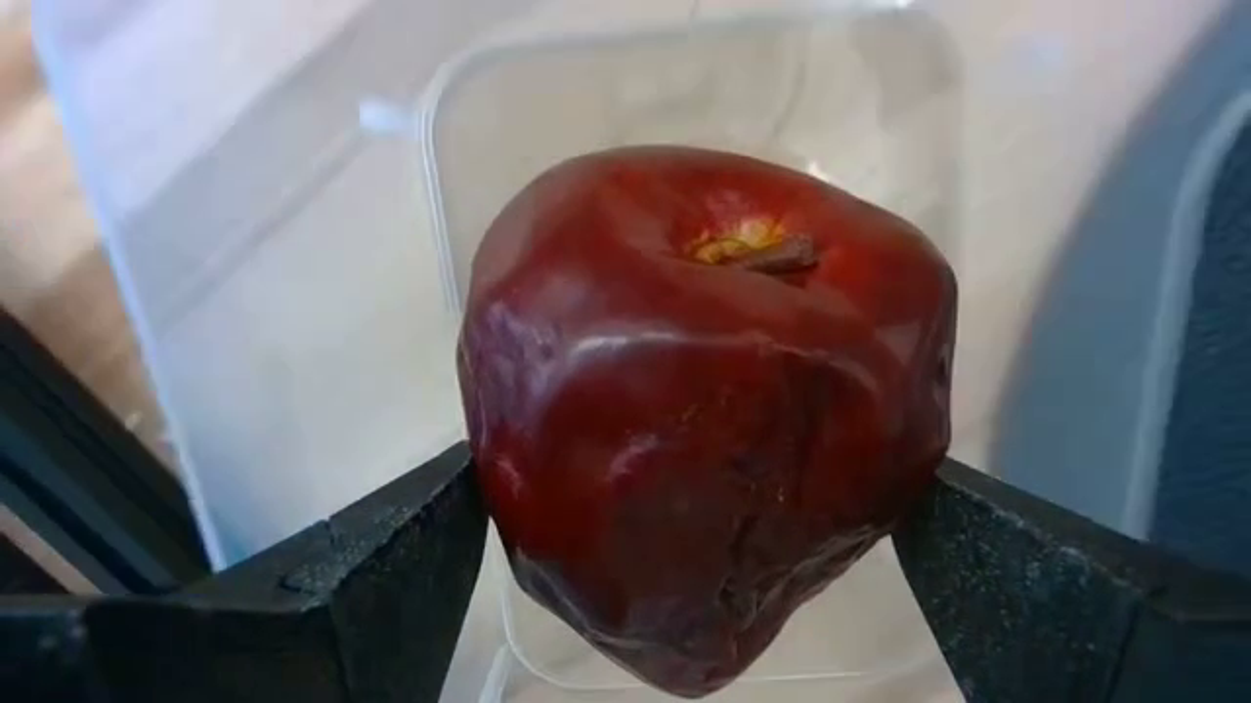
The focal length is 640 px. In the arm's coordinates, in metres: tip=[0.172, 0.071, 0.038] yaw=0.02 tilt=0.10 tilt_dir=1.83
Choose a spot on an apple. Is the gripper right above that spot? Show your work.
Apple: at (708, 399)
Going straight down, the gripper lands at: (689, 467)
Error right in the picture ≈ -0.001 m
Error up in the picture ≈ 0.023 m
Picture right, in the arm's axes = (cos(yaw), sin(yaw)) = (cos(0.02), sin(0.02)) = (1.000, 0.020)
Picture up, in the arm's axes = (-sin(yaw), cos(yaw)) = (-0.020, 1.000)
Move = error right · picture right + error up · picture up = -0.001 · (1.000, 0.020) + 0.023 · (-0.020, 1.000) = (-0.001, 0.023) m
Target = tip + move = (0.172, 0.071) + (-0.001, 0.023) = (0.171, 0.094) m
Distance to move = √((-0.001)² + 0.023²) = 0.023 m
Lined up (within 0.02 m)? 0.023 ≥ 0.02, so no
